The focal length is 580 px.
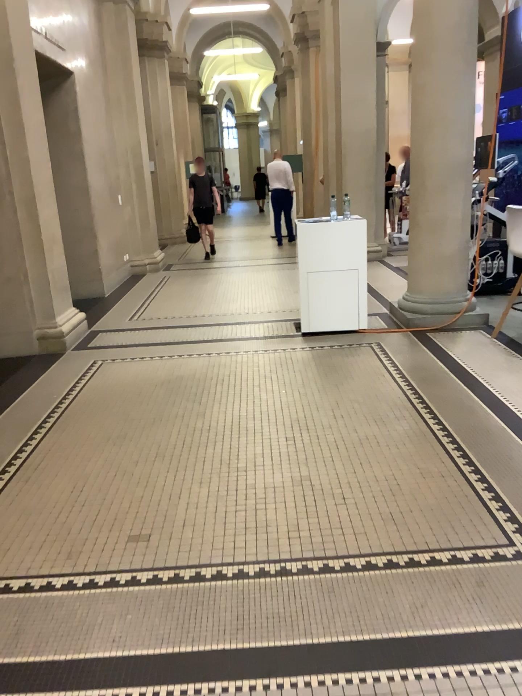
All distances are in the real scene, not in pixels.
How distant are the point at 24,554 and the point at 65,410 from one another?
5.08 feet

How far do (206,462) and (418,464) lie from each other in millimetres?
1071

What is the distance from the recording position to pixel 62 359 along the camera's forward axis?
4.93 metres

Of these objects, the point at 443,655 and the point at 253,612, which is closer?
the point at 443,655

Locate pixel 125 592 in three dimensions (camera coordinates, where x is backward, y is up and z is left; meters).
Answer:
(-2.09, -0.91, 0.49)

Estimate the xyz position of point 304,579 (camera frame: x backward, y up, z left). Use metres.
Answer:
(-2.11, -0.87, -0.16)

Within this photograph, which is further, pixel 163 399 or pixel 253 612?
pixel 163 399

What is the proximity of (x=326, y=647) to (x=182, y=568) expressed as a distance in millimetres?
647

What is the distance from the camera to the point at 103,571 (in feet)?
7.26

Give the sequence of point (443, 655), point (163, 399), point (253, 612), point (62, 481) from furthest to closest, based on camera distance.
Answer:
point (163, 399)
point (62, 481)
point (253, 612)
point (443, 655)

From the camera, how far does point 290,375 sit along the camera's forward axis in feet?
13.9

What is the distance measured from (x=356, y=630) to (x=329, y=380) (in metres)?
2.32

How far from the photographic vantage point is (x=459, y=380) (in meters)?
3.91

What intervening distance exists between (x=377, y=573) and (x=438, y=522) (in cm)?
43

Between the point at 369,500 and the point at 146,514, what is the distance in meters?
0.99

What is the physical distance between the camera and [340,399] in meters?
3.72

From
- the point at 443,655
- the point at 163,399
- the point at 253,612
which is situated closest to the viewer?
the point at 443,655

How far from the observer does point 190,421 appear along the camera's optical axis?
3.54 meters

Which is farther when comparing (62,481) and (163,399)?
(163,399)

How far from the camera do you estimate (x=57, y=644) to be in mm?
1871

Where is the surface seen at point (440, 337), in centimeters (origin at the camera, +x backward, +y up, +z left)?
(-488, 3, -152)

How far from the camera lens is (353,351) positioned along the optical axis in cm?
468

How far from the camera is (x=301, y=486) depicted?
8.94 ft
